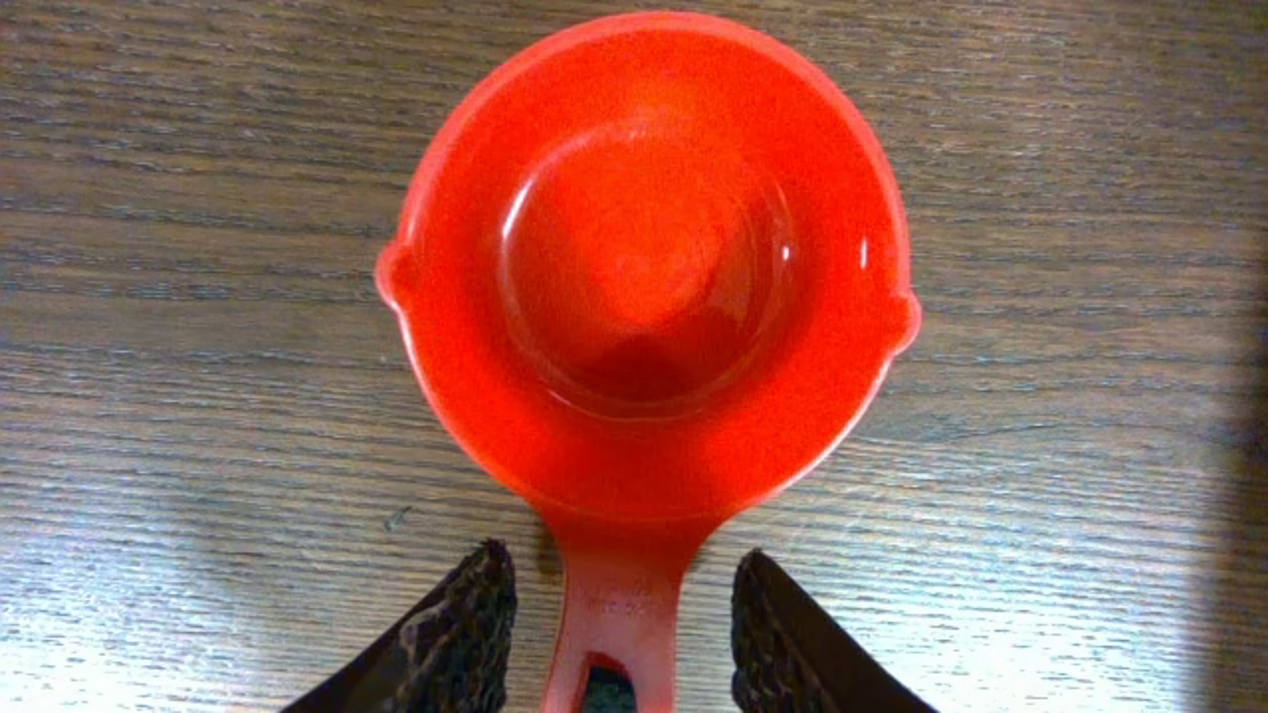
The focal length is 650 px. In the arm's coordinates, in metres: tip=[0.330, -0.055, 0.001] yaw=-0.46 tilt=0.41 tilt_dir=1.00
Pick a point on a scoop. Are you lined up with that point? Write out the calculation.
Scoop: pixel (644, 288)
Going straight down, the gripper lands at: (628, 585)
Error right in the image ≈ 0.002 m
Error up in the image ≈ 0.045 m
Image right, in the arm's axes = (cos(yaw), sin(yaw)) = (cos(-0.46), sin(-0.46)) = (0.896, -0.444)
Image up, in the arm's axes = (-sin(yaw), cos(yaw)) = (0.444, 0.896)
Move = error right * image right + error up * image up = 0.002 * (0.896, -0.444) + 0.045 * (0.444, 0.896) = (0.022, 0.039) m
Target = tip + move = (0.330, -0.055) + (0.022, 0.039) = (0.352, -0.016) m
Length of the move = sqrt(0.022^2 + 0.039^2) = 0.045 m
Lined up (within 0.02 m)? 0.045 >= 0.02, so no
